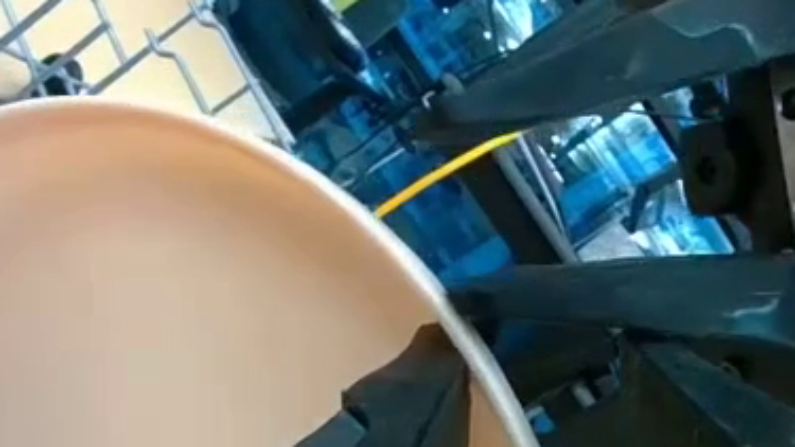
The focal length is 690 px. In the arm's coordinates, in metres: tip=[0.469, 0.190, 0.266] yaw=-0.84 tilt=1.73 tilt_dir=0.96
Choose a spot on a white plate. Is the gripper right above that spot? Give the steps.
White plate: at (100, 297)
Spot straight below the gripper: (535, 349)
Offset right in the picture ≈ -0.053 m
Offset up in the picture ≈ 0.034 m
Picture right, in the arm's axes = (cos(yaw), sin(yaw)) = (cos(-0.84), sin(-0.84)) = (0.667, -0.745)
Picture up, in the arm's axes = (-sin(yaw), cos(yaw)) = (0.745, 0.667)
Move = offset right × picture right + offset up × picture up = -0.053 × (0.667, -0.745) + 0.034 × (0.745, 0.667) = (-0.010, 0.062) m
New position = tip + move = (0.469, 0.190) + (-0.010, 0.062) = (0.459, 0.252) m
Length of the move = √((-0.010)² + 0.062²) = 0.063 m
Lined up (within 0.02 m)? 0.063 ≥ 0.02, so no
